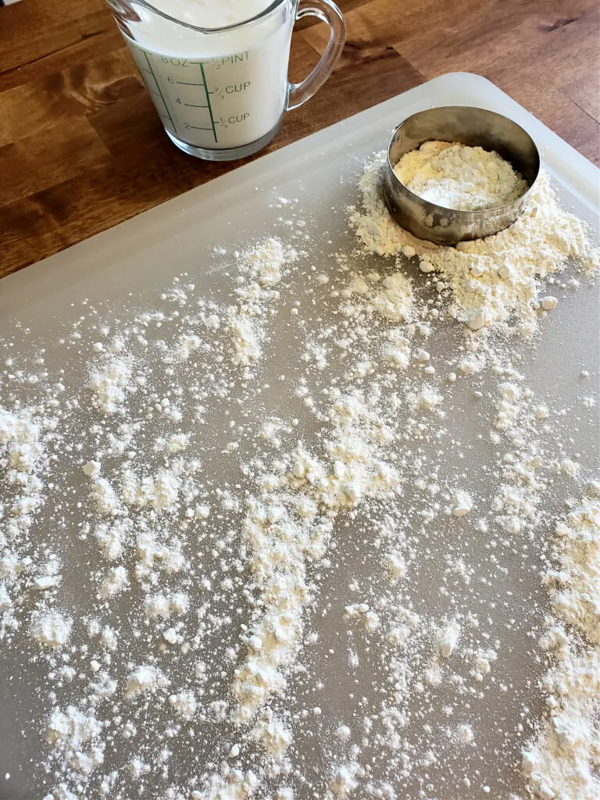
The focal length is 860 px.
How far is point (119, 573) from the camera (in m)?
0.335
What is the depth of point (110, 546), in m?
0.339
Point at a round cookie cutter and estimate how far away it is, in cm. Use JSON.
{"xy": [471, 136], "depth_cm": 41.3}
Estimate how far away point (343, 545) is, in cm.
33.9
